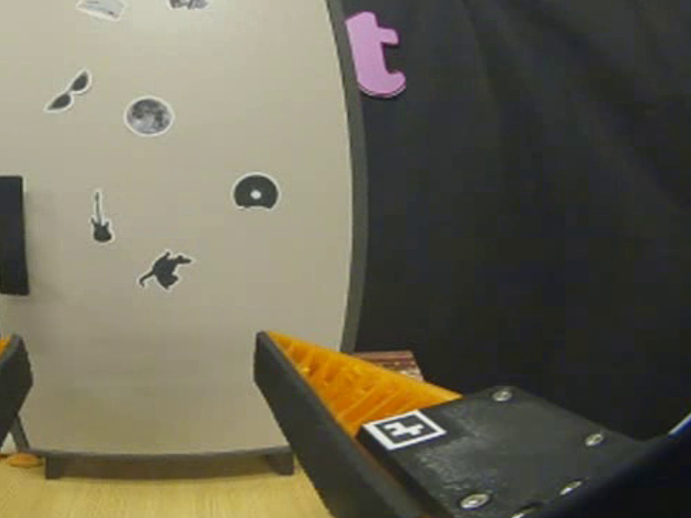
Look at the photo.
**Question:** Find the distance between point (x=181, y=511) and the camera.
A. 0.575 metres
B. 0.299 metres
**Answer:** A

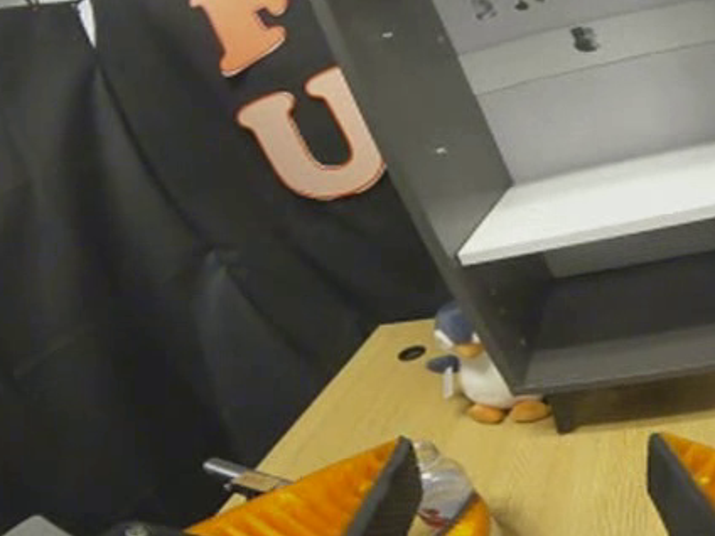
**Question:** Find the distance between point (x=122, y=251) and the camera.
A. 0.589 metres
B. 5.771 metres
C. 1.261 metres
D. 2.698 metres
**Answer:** C

